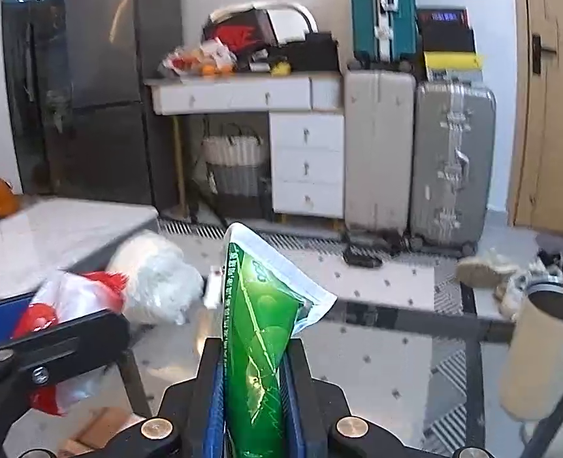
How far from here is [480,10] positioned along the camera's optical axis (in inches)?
64.45

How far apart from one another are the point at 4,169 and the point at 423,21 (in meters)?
2.987

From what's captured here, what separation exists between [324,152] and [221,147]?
0.545 m

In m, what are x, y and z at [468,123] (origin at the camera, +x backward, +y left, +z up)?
(-1.452, -0.753, 0.426)

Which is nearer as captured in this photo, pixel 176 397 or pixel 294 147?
pixel 176 397

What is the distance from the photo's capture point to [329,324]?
49.9 centimetres

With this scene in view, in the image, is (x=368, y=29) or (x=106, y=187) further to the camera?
(x=106, y=187)

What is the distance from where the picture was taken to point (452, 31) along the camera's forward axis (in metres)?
1.471

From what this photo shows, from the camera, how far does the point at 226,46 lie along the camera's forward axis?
1.881 metres

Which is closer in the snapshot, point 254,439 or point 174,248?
point 254,439

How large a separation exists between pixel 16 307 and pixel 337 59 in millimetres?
1769

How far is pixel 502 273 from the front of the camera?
129.3 centimetres

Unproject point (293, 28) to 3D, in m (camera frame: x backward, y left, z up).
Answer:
(-1.946, -0.077, 1.063)

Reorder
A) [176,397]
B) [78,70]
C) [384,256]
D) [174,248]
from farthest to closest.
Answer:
[78,70], [384,256], [174,248], [176,397]

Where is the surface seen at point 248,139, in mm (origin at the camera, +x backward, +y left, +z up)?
(-1910, 156, 435)

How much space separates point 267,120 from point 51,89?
1496mm

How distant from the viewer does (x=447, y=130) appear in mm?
1499

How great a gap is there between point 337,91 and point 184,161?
3.218 ft

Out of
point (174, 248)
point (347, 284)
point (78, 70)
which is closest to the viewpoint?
point (174, 248)

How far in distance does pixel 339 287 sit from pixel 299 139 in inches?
27.82

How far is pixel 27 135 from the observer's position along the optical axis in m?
2.404

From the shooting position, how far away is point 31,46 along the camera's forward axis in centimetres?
210.9

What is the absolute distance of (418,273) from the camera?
1.518 metres
